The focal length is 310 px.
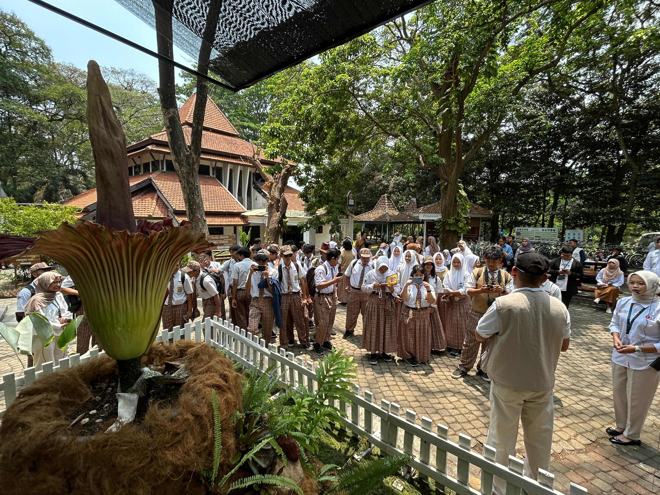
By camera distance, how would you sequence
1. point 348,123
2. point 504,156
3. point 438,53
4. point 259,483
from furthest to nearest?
point 504,156 > point 348,123 > point 438,53 > point 259,483

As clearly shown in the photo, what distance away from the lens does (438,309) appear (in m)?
6.09

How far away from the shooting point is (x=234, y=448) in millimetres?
1673

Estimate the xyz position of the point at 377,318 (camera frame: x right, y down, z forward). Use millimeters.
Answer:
(828, 1223, 5363)

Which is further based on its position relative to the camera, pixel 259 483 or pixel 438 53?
pixel 438 53

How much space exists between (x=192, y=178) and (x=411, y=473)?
8120 millimetres

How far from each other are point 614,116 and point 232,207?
69.8 feet

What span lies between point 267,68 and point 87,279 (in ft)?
5.82

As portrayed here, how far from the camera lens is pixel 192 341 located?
233 centimetres

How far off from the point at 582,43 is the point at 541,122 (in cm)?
1012

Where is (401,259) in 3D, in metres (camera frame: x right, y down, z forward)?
(1.60, 0.27, 6.99)

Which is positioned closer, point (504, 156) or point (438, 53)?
point (438, 53)

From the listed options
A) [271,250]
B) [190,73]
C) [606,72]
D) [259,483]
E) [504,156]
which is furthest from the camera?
[504,156]

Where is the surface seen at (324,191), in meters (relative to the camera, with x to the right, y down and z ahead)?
(-0.19, -2.12, 11.82)

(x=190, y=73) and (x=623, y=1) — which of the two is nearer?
(x=190, y=73)

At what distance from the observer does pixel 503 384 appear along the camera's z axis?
8.13 feet

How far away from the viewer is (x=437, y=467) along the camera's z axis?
2371 millimetres

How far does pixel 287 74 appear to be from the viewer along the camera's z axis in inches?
595

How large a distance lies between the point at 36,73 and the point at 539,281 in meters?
33.7

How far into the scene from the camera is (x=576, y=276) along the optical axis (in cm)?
752

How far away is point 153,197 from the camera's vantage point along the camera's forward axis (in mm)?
14647

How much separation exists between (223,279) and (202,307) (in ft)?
2.53

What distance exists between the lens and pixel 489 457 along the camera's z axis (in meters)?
2.15
